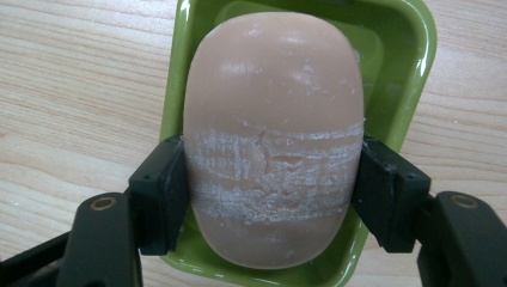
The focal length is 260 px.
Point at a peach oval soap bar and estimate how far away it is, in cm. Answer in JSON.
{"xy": [273, 113], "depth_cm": 6.6}
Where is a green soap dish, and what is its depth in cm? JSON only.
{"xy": [388, 26], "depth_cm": 9.6}
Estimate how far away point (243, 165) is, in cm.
7.1
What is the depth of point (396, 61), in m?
0.10
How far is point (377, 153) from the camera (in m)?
0.08
